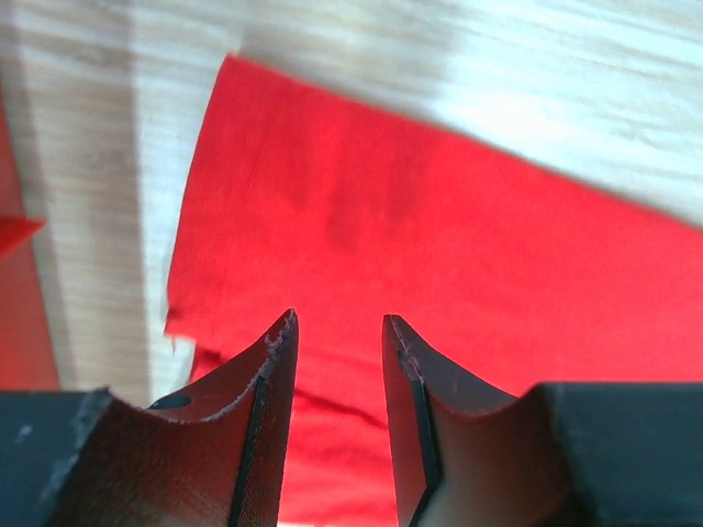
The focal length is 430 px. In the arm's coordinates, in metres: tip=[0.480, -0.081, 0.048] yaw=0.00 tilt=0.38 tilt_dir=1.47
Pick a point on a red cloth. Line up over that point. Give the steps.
Red cloth: at (337, 209)
Going straight down, the gripper lands at: (340, 276)
Offset right in the picture ≈ 0.000 m
Offset up in the picture ≈ 0.029 m
Picture right, in the arm's axes = (cos(yaw), sin(yaw)) = (cos(0.00), sin(0.00)) = (1.000, 0.000)
Picture up, in the arm's axes = (-sin(yaw), cos(yaw)) = (0.000, 1.000)
Move = offset right × picture right + offset up × picture up = 0.000 × (1.000, 0.000) + 0.029 × (0.000, 1.000) = (0.000, 0.029) m
Target = tip + move = (0.480, -0.081) + (0.000, 0.029) = (0.480, -0.052) m
Distance to move = √(0.000² + 0.029²) = 0.029 m
Lined up already (within 0.02 m)? 0.029 ≥ 0.02, so no
